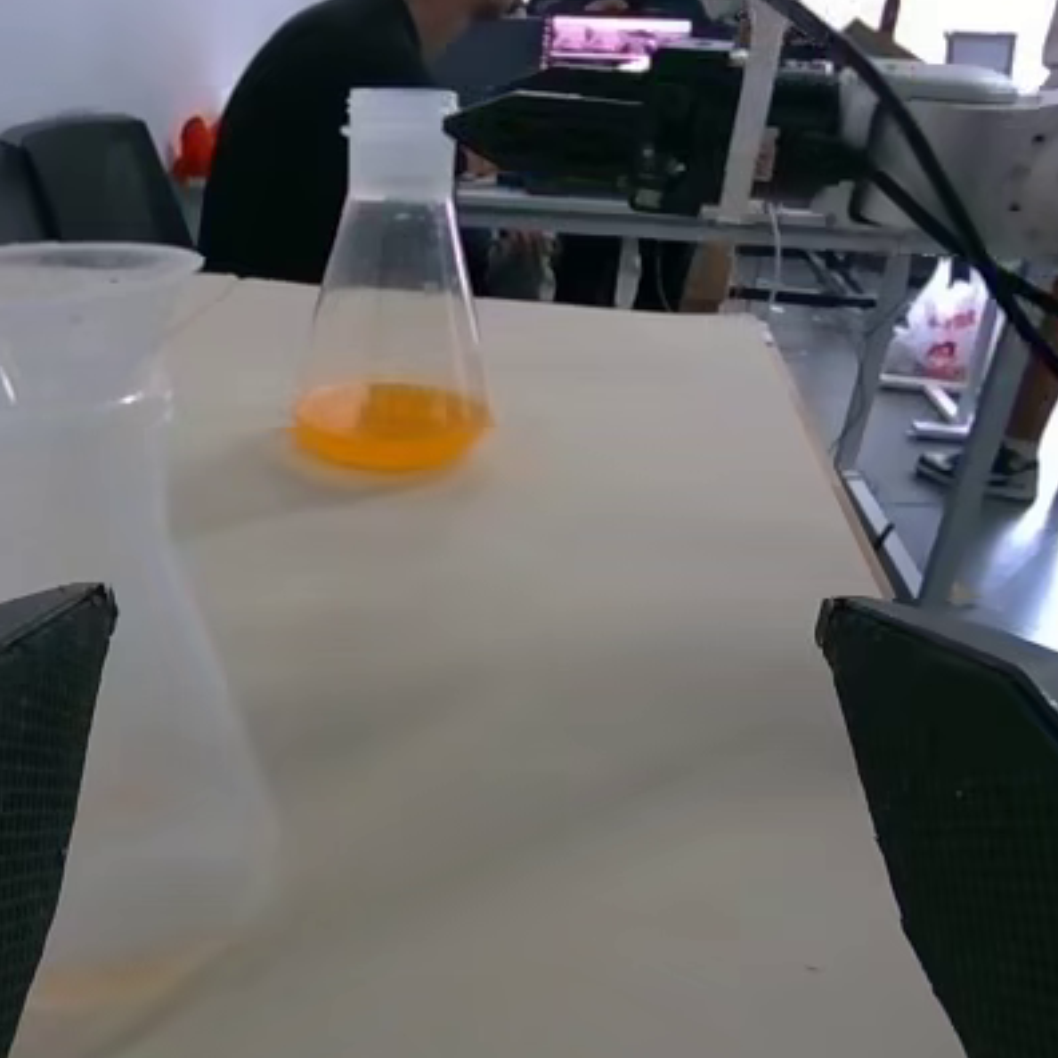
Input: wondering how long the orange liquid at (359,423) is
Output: 85 mm
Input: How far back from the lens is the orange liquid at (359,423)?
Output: 444 mm
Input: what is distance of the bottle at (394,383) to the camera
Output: 429 mm
